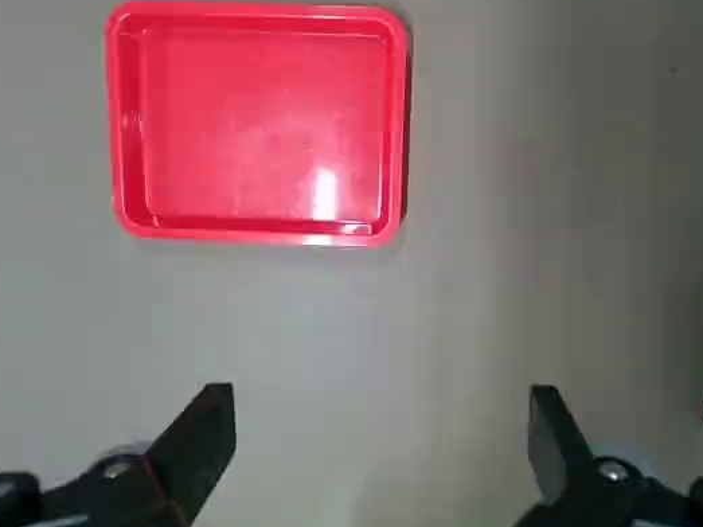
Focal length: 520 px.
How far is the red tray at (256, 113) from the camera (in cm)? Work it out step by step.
True size ≈ 33.2 cm
Edges: (110, 117), (404, 128)
Size in pixels = sqrt((404 - 110)^2 + (128 - 117)^2) = 294 px
Distance from the camera = focal length * true size / size in pixels = 520 * 33.2 / 294 = 58.7 cm
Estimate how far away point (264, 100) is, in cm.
60.3
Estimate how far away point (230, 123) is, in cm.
60.8
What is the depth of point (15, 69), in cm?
60.5
